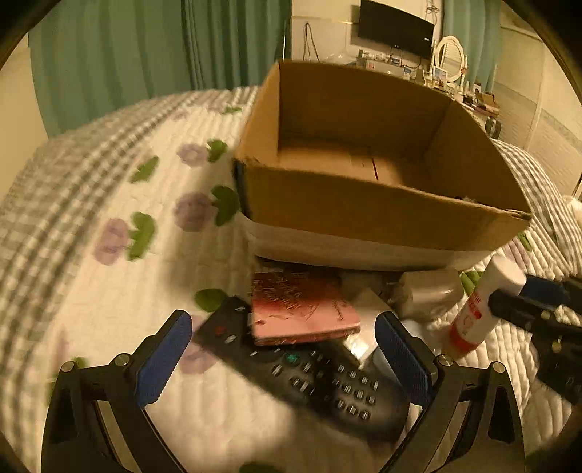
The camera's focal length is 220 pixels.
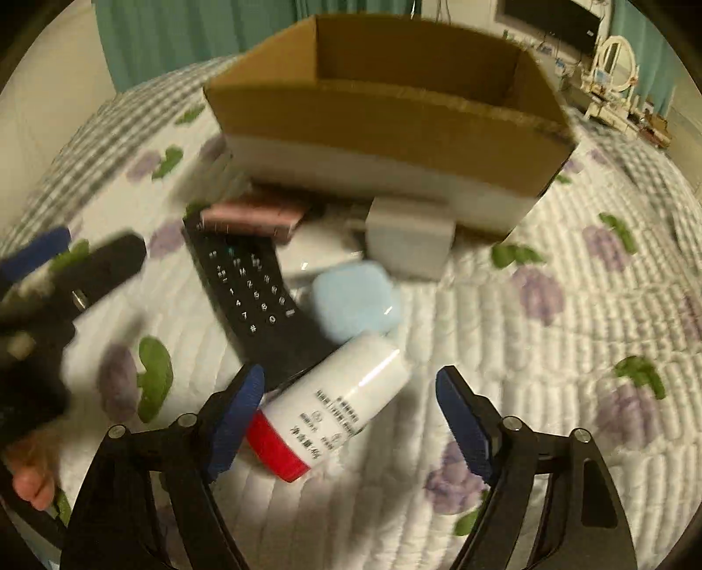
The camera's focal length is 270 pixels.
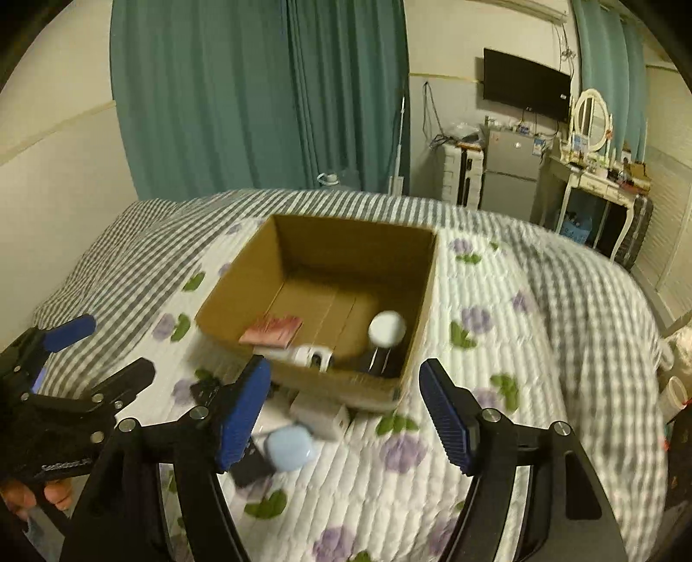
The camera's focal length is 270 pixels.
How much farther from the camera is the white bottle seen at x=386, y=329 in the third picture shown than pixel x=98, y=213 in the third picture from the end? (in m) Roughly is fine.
0.10 m.
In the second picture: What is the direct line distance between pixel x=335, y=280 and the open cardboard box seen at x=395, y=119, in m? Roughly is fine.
Approximately 0.10 m.
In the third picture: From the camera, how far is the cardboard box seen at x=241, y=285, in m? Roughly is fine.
Approximately 0.32 m.
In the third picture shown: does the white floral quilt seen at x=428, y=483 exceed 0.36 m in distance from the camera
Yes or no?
No.
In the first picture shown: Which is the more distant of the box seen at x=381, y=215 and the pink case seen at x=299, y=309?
The pink case.
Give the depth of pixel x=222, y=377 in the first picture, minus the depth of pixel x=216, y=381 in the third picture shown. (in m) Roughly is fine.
-0.18 m.
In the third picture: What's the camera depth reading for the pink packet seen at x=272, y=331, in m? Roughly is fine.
Approximately 0.32 m.
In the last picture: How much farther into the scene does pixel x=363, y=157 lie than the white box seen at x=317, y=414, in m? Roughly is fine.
Approximately 1.78 m.
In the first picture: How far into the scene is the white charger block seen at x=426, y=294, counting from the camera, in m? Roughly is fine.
Approximately 0.13 m.
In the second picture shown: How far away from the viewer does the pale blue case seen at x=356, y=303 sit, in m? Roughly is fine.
Approximately 0.15 m.
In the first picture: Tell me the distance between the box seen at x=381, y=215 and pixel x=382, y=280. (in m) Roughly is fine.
Approximately 0.09 m.
